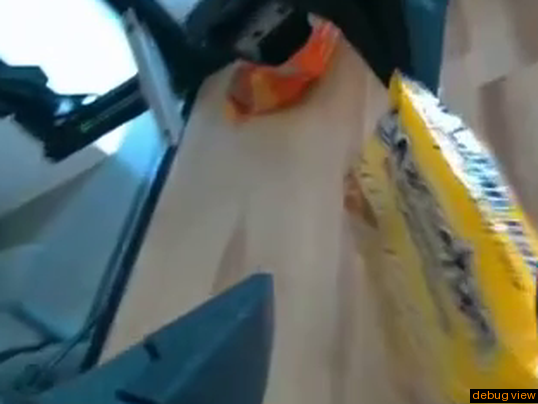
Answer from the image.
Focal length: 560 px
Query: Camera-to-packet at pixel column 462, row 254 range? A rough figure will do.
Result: 170 millimeters
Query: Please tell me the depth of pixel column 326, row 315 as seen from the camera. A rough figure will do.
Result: 320 millimeters
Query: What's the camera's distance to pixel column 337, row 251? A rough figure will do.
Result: 346 millimeters
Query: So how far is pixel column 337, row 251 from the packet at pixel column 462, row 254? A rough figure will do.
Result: 178 millimeters
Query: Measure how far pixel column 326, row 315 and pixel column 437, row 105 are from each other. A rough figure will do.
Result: 168 millimeters
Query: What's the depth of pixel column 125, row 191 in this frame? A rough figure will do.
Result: 2445 millimeters
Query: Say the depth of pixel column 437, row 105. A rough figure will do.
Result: 185 millimeters
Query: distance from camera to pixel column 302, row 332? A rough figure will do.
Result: 326 millimeters
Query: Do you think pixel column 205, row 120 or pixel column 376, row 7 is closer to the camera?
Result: Pixel column 376, row 7
